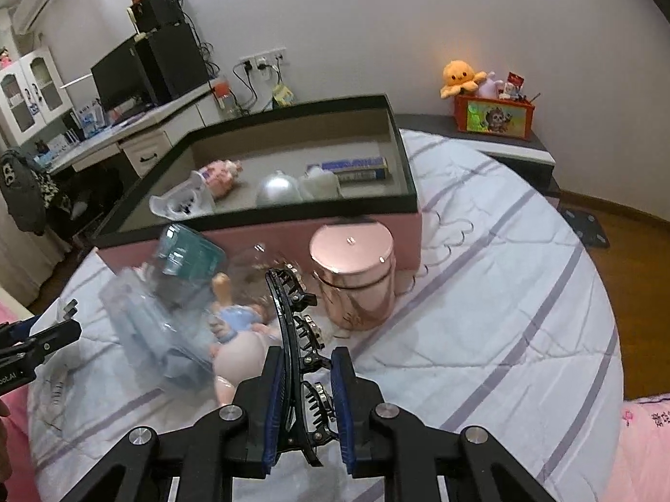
After flipping this image so left swaps with right, is the orange plush on the right or left? Answer: Left
Would 'it's to the right of the rose-gold jar' be a correct hint for locating the orange plush in this photo? Answer: Yes
Suppose someone insists the orange plush is not farther from the camera than the rose-gold jar. Are they wrong or right? Answer: Wrong
